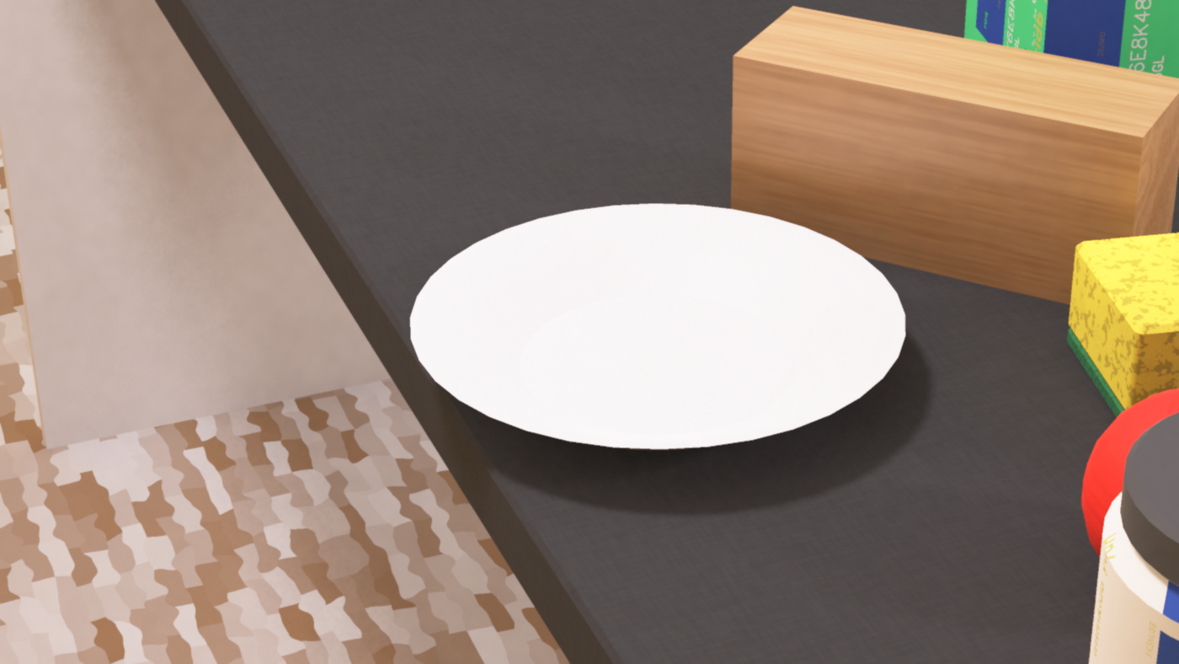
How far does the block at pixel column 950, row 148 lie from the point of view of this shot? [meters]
0.898
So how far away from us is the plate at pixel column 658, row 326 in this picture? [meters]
0.885
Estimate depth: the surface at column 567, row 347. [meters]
0.873
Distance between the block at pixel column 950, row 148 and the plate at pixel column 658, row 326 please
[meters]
0.124
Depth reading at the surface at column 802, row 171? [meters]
0.933
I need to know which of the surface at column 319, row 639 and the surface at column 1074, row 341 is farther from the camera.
surface at column 319, row 639
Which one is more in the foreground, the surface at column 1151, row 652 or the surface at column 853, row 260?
surface at column 1151, row 652
